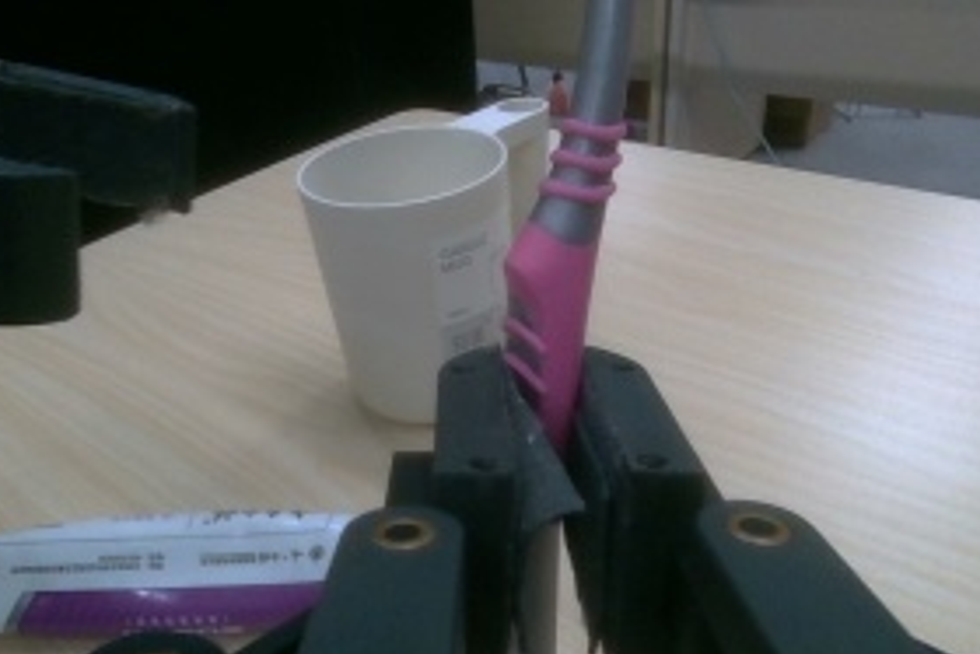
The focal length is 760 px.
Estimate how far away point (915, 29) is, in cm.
137.1
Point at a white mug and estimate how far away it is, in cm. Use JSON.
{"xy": [407, 271], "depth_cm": 25.2}
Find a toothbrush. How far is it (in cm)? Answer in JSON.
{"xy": [561, 271], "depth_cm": 7.5}
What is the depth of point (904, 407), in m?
0.282
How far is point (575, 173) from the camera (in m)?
0.072
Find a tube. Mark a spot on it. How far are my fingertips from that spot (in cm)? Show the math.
Where the fingertips would meet: at (523, 418), depth ≈ 11.2 cm
Tube: at (82, 578), depth ≈ 21.6 cm
Forward = object depth - fingertip depth = 21.6 - 11.2 = 10.4 cm
Right of the fingertips ≈ -11.8 cm
Down from the fingertips ≈ 5.4 cm
Total distance = sqrt(forward^2 + right^2 + down^2) = sqrt(10.4^2 + (-11.8)^2 + 5.4^2) = 16.6 cm
